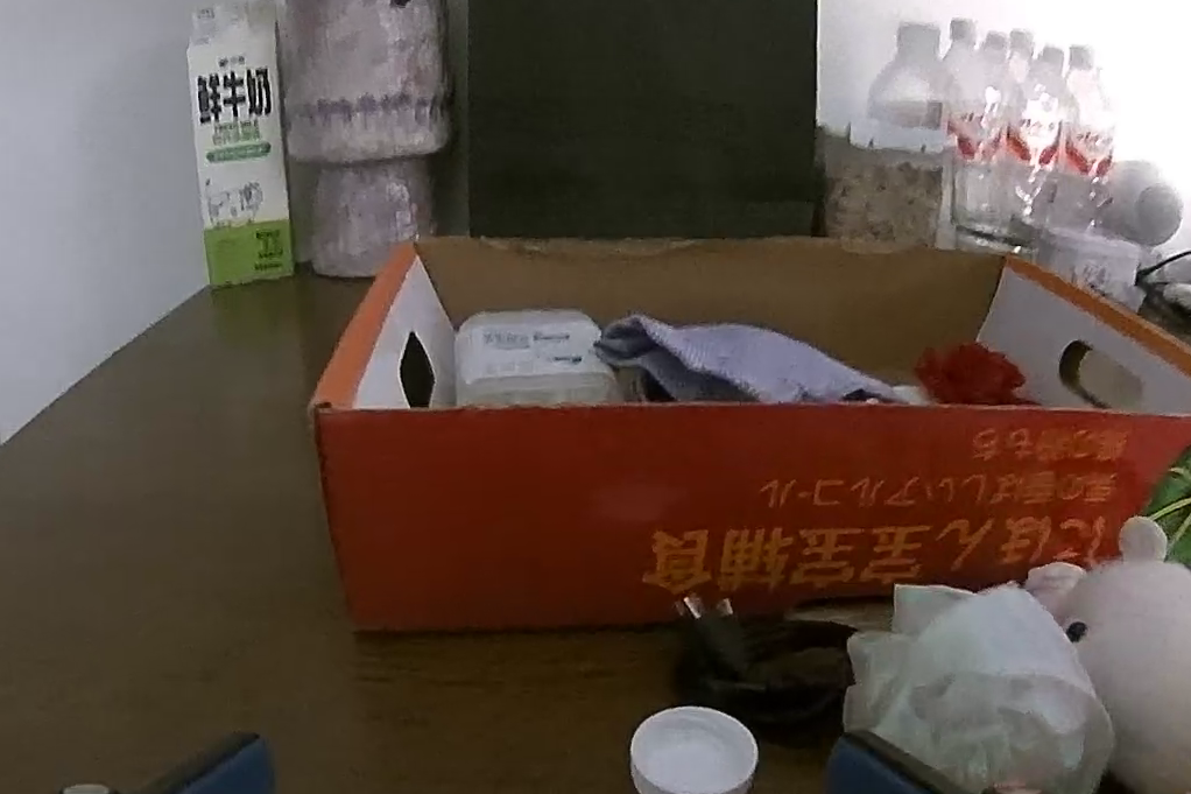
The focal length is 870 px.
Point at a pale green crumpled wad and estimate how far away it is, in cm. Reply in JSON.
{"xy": [968, 689], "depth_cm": 15.4}
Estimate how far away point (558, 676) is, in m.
0.24
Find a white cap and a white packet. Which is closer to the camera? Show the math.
White cap: pixel (695, 761), depth ≈ 19.8 cm
White packet: pixel (531, 357), depth ≈ 33.8 cm
Comparison: 19.8 < 33.8
Answer: white cap
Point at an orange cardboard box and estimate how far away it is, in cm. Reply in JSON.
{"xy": [794, 520], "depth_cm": 23.7}
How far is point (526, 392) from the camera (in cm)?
31.9
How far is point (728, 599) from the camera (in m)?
0.25
